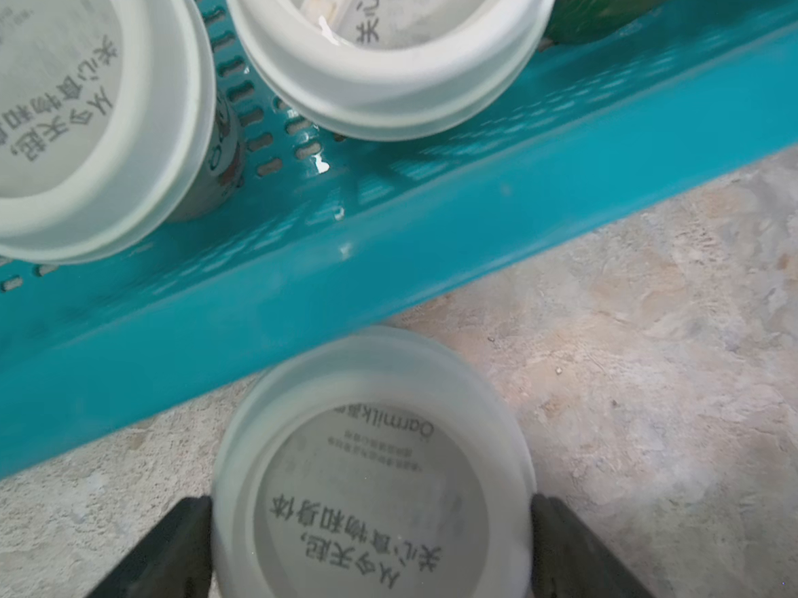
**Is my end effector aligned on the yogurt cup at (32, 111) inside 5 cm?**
No.

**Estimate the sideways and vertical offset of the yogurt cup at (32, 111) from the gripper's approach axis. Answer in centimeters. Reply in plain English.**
The sideways and vertical offset from the gripper's axis to the yogurt cup at (32, 111) is 6.8 cm to the left and 7.0 cm up.

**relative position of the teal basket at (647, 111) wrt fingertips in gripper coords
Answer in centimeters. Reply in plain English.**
I'd say 4.6 cm to the right, 7.3 cm up and 1.6 cm forward.

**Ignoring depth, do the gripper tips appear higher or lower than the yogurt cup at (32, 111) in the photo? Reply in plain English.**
The gripper tips are lower in the photo.

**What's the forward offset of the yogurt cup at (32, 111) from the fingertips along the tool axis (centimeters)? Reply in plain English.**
About 3.0 cm, forward only.

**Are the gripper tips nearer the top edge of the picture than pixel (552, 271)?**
No.

